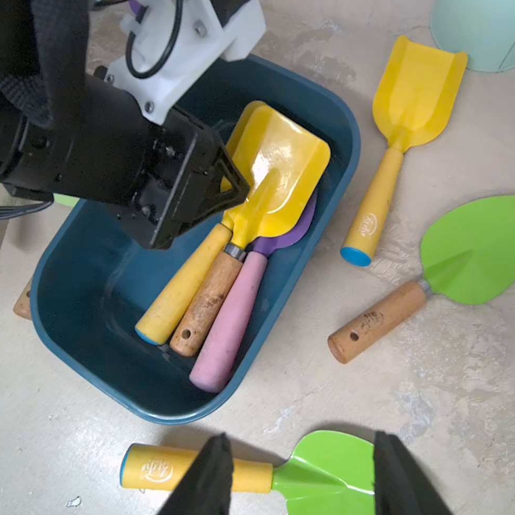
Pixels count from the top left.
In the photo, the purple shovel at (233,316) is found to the left of the gripper.
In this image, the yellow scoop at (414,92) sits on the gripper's right.
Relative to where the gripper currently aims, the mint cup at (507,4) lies 0.168m to the right and 0.131m up.
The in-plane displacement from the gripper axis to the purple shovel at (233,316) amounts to 0.051m to the left and 0.065m down.
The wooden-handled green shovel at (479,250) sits 0.253m from the gripper's fingertips.
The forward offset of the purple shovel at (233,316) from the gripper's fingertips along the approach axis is 0.152m.
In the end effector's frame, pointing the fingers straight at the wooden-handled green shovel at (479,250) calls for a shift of 0.146m to the right and 0.039m down.
